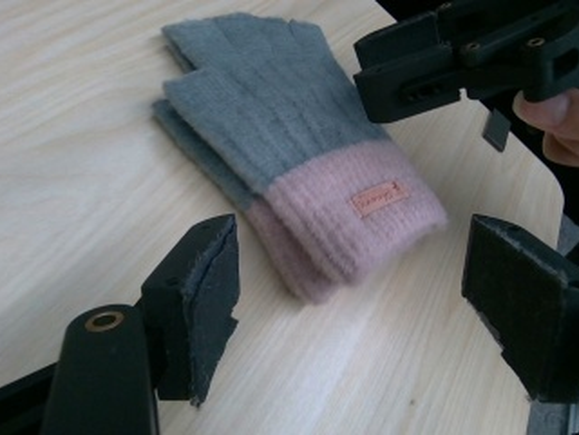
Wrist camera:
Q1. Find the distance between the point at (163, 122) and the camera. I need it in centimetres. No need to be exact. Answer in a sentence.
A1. The point at (163, 122) lies at roughly 18 centimeters from the camera.

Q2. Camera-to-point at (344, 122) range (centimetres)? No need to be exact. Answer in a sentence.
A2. The distance from the camera to the point at (344, 122) is 21 centimeters.

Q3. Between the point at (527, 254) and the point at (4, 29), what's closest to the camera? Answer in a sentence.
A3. Of the point at (527, 254) and the point at (4, 29), nearest the camera position is the point at (527, 254).

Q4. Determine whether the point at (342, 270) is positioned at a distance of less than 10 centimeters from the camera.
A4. No.

